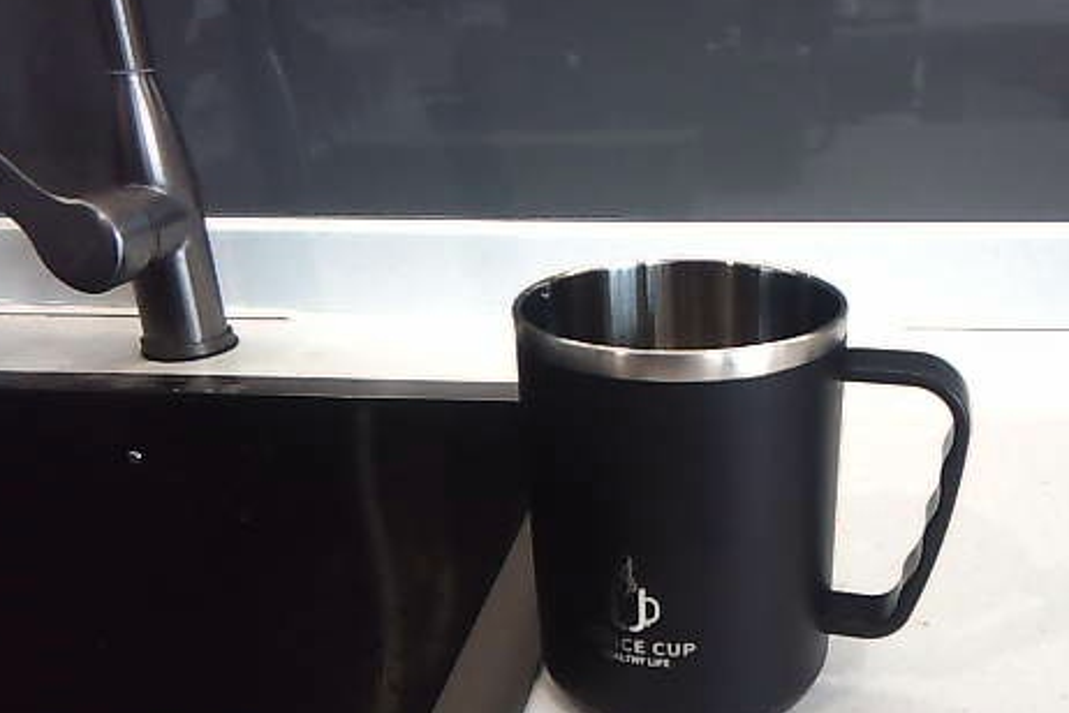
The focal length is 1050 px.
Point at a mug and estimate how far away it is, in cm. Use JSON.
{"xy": [679, 383], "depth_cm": 22.6}
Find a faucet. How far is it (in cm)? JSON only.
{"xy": [139, 232], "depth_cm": 50.9}
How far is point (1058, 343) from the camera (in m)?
0.573
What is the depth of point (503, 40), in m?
0.569
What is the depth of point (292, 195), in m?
0.611
